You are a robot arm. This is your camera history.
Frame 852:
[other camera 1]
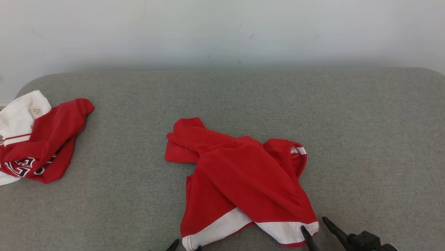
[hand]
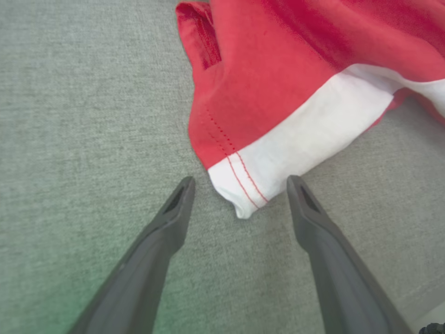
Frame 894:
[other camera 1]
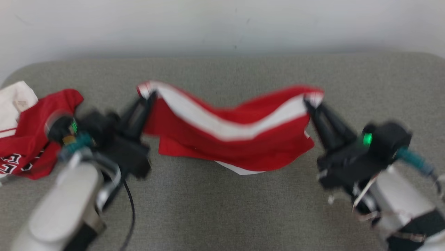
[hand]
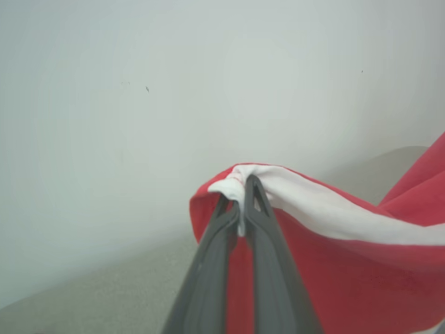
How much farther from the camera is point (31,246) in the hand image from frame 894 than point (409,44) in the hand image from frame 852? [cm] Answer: 33.2 cm.
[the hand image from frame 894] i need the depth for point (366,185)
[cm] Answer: About 44.7 cm.
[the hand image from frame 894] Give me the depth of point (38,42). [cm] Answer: About 37.4 cm.
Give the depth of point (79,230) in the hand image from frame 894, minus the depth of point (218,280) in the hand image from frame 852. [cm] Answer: 38.6 cm.
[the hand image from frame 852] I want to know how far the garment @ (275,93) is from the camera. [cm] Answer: About 11.4 cm.
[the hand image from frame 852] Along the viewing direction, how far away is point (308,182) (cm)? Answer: About 11.4 cm.
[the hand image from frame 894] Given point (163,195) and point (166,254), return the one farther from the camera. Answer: Point (163,195).
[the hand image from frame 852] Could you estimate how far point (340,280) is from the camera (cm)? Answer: About 5.9 cm.
